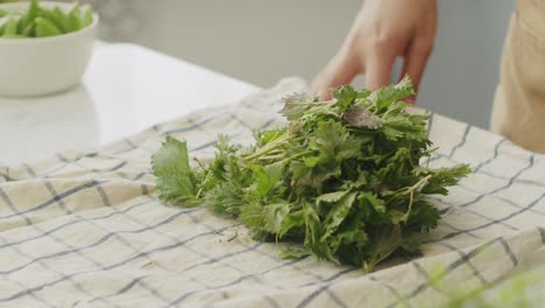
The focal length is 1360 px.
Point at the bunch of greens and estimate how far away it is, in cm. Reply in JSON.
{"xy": [321, 179], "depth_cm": 120.2}
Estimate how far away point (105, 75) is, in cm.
179.9
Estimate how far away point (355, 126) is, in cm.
122.9
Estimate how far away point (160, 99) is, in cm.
170.9
